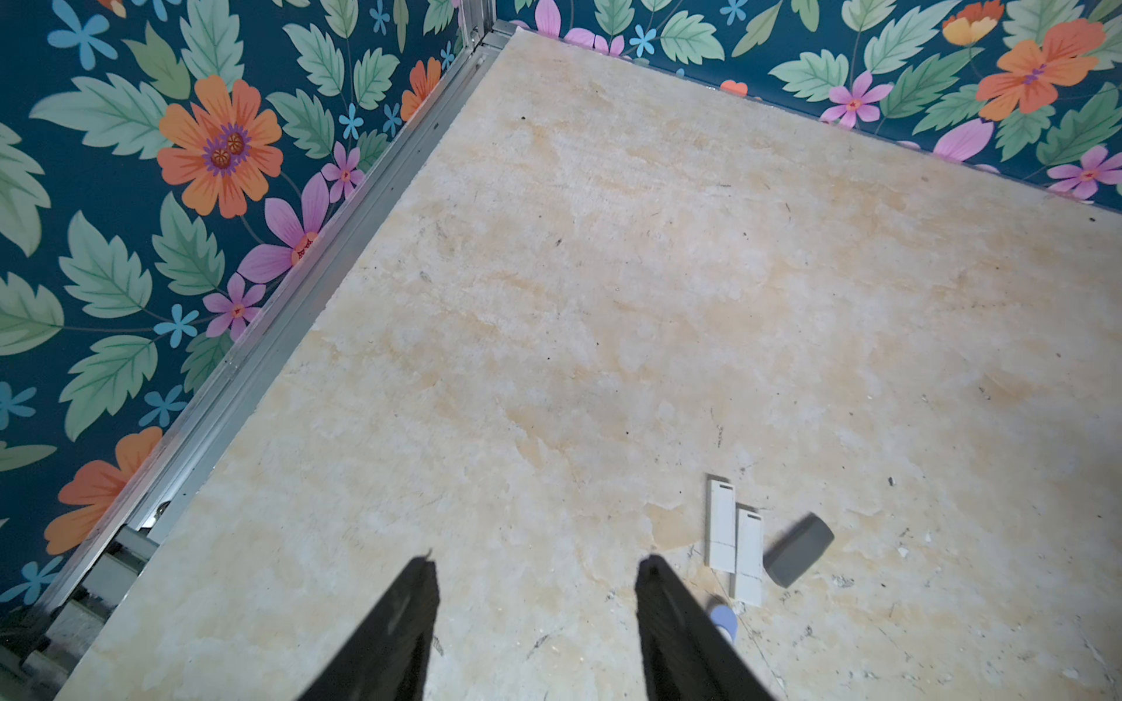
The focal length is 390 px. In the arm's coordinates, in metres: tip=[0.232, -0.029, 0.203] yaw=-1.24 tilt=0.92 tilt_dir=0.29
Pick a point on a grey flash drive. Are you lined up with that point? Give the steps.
Grey flash drive: at (798, 548)
Spot straight below the gripper: (530, 560)
Gap right in the image ≈ 0.185 m
Gap up in the image ≈ 0.005 m
Image right, in the arm's axes = (cos(yaw), sin(yaw)) = (cos(-1.24), sin(-1.24)) = (0.325, -0.946)
Image up, in the arm's axes = (-sin(yaw), cos(yaw)) = (0.946, 0.325)
Move = gap right · image right + gap up · image up = 0.185 · (0.325, -0.946) + 0.005 · (0.946, 0.325) = (0.065, -0.173) m
Goal = tip + move = (0.232, -0.029) + (0.065, -0.173) = (0.297, -0.202) m
Length of the move = √(0.065² + (-0.173)²) = 0.185 m
Lined up (within 0.02 m)? 0.185 ≥ 0.02, so no
